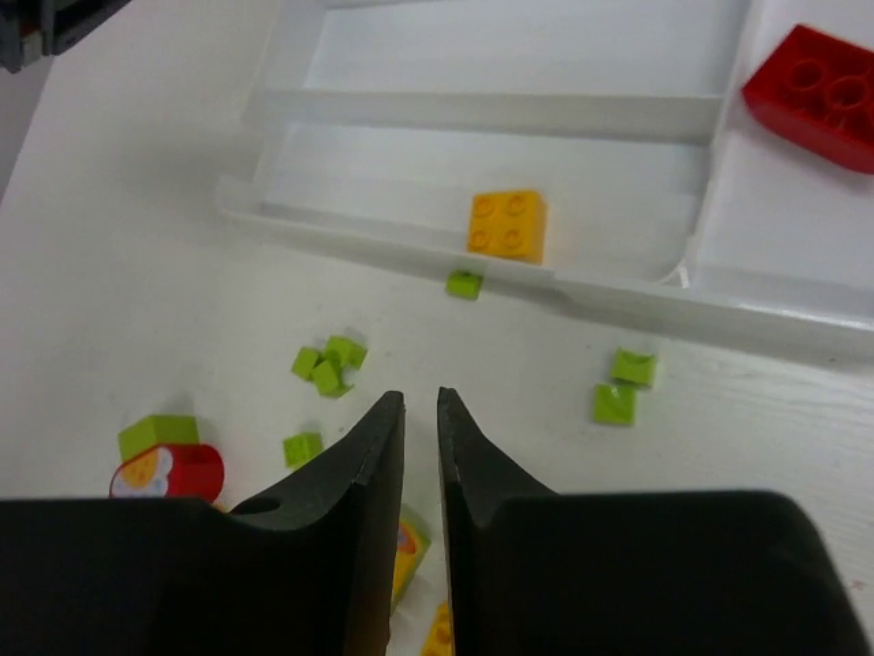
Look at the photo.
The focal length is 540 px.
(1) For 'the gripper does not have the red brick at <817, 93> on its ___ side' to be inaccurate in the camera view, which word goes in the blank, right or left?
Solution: Right
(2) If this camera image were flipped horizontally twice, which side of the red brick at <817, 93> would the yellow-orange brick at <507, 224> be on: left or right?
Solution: Left
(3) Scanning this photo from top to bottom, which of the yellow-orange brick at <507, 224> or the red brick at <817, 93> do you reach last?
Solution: The yellow-orange brick
